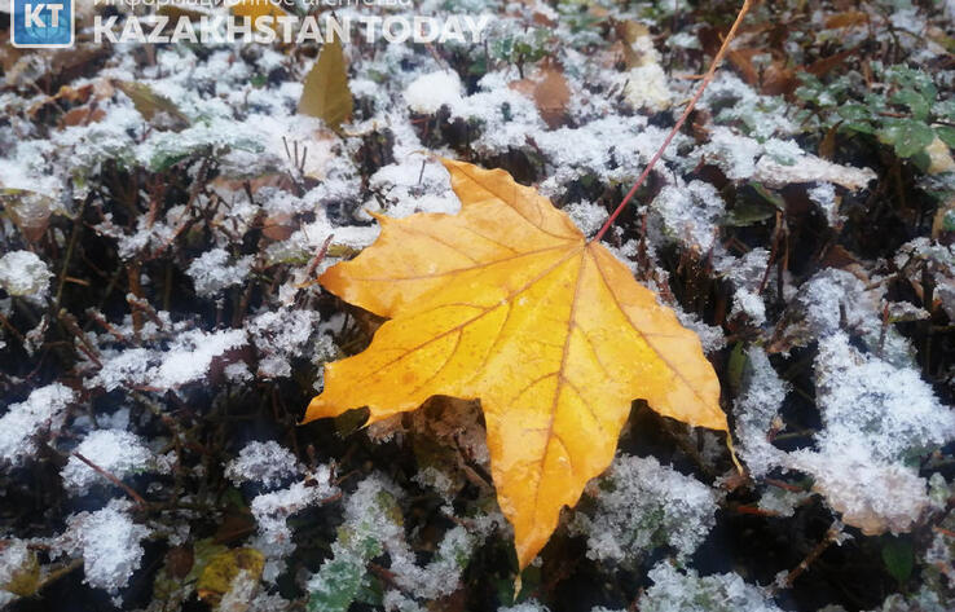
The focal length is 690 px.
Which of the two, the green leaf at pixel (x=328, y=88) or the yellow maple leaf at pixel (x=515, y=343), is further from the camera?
the green leaf
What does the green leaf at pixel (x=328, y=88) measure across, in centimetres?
around 2.1 centimeters
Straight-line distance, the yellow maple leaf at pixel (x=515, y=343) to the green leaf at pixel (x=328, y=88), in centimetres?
around 18.4 centimeters
